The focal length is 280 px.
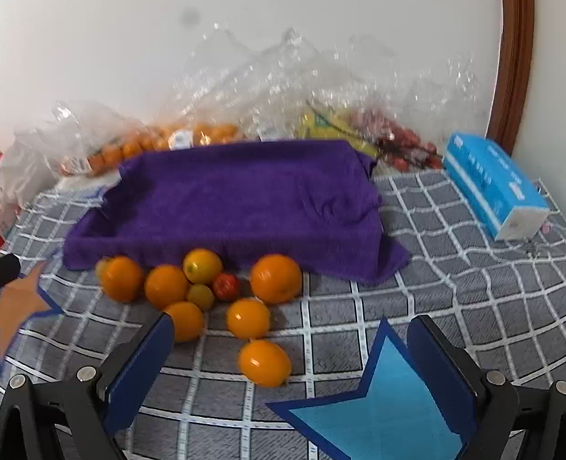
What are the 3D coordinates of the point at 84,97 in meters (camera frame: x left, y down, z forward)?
(0.451, -0.302, 0.472)

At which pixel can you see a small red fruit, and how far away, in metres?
(226, 286), 0.231 metres

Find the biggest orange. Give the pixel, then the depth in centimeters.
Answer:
(276, 279), 21.7 centimeters

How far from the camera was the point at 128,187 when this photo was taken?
0.352 m

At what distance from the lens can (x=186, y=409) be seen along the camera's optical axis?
160mm

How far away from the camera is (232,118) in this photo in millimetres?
454

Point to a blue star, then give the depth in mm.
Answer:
(381, 423), 147 mm

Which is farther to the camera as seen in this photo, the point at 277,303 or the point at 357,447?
the point at 277,303

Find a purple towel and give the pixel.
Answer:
[239, 203]

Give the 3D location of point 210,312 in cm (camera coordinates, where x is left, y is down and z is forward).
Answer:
(6.3, 7.0, 22.9)

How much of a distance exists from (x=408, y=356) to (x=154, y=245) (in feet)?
0.795

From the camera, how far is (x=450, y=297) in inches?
7.91

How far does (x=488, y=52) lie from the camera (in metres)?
0.383

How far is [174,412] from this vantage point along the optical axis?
15.7cm

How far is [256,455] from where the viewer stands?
0.445ft

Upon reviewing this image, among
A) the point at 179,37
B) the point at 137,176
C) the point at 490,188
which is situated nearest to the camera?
the point at 490,188

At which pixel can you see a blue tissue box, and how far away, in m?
(494, 185), 0.254 m

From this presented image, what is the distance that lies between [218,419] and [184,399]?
0.031m

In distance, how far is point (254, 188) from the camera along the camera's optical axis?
36.3cm

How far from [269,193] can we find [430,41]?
0.433 meters

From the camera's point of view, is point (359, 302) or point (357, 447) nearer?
point (357, 447)

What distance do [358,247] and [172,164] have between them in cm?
31.0
